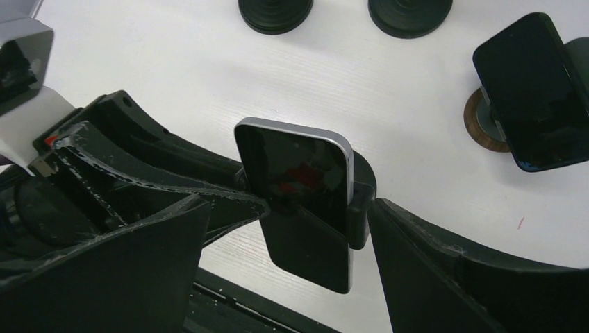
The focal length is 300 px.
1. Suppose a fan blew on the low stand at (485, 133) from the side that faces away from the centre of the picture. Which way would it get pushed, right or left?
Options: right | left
left
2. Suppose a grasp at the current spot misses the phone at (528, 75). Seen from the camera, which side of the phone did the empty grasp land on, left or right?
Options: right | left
left
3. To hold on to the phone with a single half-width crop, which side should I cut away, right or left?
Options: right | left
left
